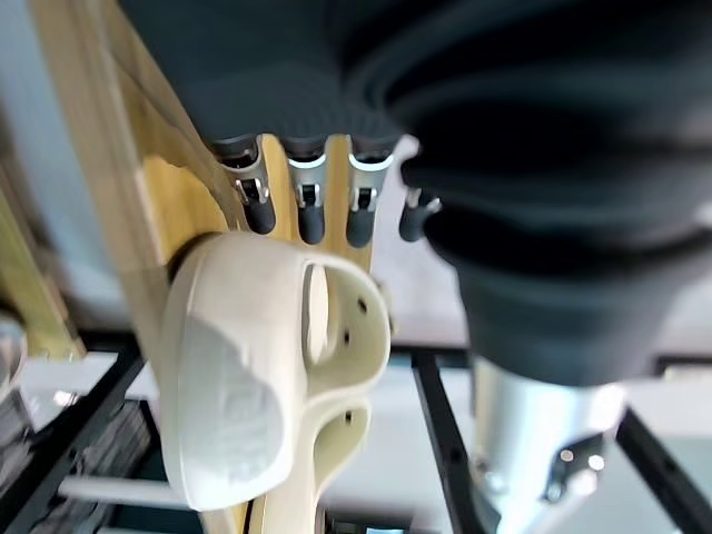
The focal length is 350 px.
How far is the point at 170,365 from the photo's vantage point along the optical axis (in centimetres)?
10.7

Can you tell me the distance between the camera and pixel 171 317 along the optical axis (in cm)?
10.9

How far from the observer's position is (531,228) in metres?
0.061

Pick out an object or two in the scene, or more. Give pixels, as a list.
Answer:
- slipper (267, 378)

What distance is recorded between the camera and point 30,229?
22.5cm

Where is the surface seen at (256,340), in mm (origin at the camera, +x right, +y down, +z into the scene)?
(-35, 18, 113)

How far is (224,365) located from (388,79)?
9.1cm

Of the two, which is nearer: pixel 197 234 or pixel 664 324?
pixel 664 324

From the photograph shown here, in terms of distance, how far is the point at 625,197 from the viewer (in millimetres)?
54

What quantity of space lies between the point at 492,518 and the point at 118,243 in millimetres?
219

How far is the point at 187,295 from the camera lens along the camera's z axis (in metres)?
0.109

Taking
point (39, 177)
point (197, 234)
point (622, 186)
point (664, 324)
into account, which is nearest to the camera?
point (622, 186)

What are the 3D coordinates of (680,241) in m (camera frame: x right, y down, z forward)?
(0.058, -0.008, 0.064)

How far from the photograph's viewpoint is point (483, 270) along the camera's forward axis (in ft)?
0.234

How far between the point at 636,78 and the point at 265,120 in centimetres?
6.7

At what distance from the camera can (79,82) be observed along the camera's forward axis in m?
0.084

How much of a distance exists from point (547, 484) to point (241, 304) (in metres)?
0.141

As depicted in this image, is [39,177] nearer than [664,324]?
No
